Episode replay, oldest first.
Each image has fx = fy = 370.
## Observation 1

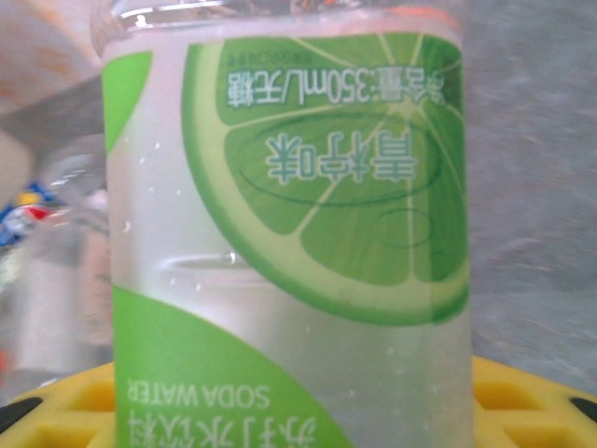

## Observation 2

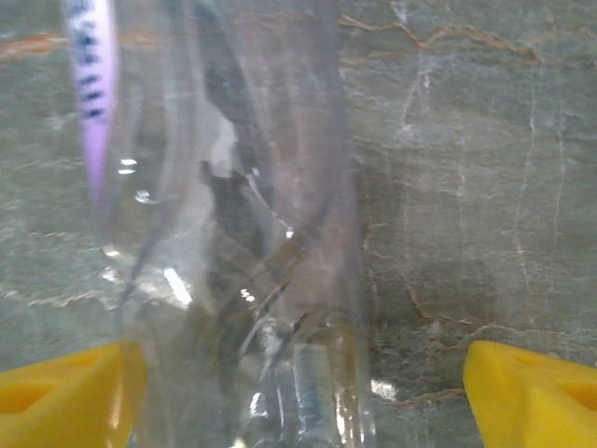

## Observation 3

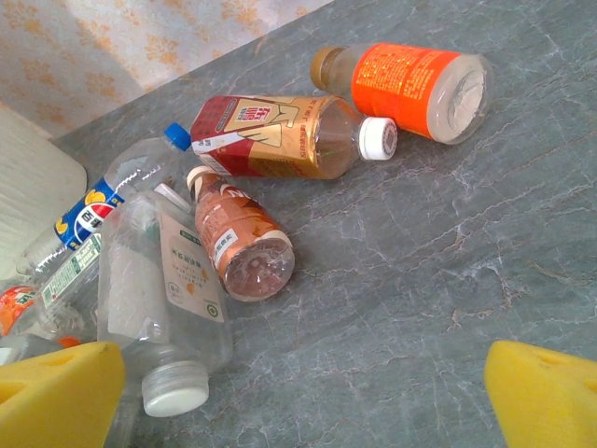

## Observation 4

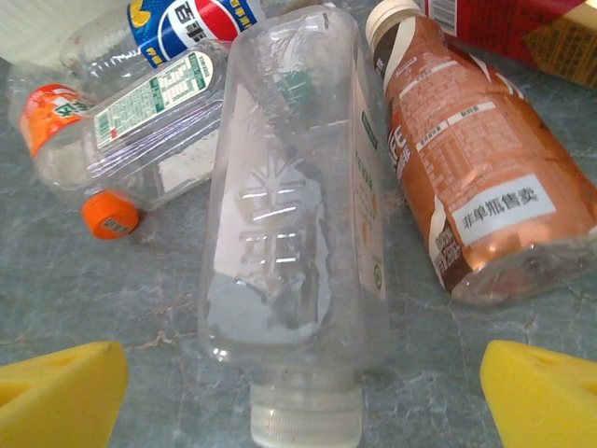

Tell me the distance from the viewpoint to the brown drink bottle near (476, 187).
Roughly 11.8 centimeters.
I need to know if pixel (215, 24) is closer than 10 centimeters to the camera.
No.
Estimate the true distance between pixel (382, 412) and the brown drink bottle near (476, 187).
Roughly 10.8 centimeters.
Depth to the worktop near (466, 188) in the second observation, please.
Roughly 10.3 centimeters.
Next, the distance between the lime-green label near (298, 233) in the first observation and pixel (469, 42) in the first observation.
Roughly 29.9 centimeters.
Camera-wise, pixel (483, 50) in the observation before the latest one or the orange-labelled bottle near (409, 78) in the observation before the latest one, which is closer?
The orange-labelled bottle near (409, 78) in the observation before the latest one.
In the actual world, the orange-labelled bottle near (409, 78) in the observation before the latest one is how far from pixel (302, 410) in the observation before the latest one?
Roughly 22.7 centimeters.
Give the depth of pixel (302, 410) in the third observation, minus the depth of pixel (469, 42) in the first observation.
-4.3 centimeters.
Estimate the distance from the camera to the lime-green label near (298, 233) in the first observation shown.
Roughly 4.5 centimeters.
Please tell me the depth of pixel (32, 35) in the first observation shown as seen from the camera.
Roughly 50.7 centimeters.
